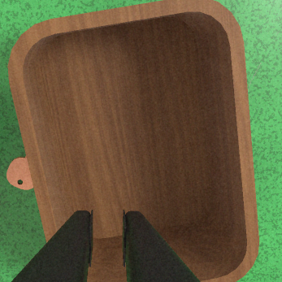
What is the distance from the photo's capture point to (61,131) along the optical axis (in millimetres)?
296

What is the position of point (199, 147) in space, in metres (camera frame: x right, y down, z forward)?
(0.043, 0.005, 0.310)

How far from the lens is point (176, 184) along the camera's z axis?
316 mm

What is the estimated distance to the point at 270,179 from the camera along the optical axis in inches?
12.83

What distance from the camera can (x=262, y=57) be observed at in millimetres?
301

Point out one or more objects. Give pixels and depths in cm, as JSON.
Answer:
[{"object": "bin", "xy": [142, 134], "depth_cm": 30.3}, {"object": "key", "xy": [19, 173], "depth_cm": 30.1}]

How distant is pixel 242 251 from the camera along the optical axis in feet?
0.837

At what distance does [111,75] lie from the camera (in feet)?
0.952

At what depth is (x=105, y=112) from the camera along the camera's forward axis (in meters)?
0.296

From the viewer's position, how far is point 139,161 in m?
0.308
